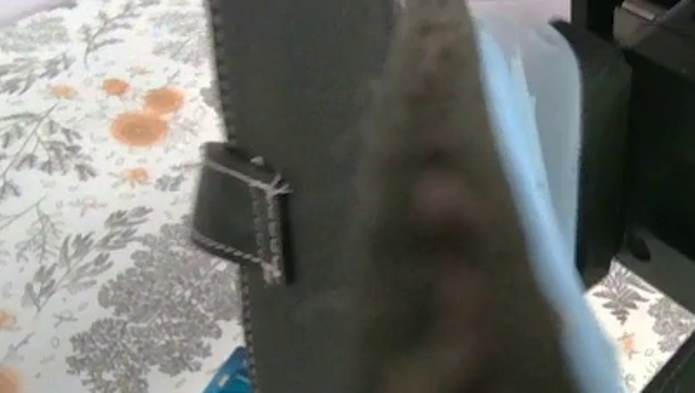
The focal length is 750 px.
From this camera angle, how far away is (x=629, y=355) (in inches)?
19.90

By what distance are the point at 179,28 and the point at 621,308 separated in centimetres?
45.6

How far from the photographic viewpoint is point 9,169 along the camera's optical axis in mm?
559

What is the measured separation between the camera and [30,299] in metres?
0.481

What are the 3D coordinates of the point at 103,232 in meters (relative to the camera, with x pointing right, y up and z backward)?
(-0.156, -0.025, -0.528)

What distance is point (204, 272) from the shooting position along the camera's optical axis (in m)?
0.514

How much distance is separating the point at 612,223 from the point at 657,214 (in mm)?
10

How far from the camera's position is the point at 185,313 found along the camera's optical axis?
0.486 metres

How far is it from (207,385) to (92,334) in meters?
0.074

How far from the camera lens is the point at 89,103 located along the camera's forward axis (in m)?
0.624

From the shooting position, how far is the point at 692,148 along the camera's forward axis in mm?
140

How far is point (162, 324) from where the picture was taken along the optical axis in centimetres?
47.9

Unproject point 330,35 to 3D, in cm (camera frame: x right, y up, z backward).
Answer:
(-0.2, 2.0, -9.9)

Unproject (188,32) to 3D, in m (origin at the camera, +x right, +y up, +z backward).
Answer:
(-0.135, 0.143, -0.715)

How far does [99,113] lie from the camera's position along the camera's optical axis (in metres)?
0.617

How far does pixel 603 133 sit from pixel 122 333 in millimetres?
385
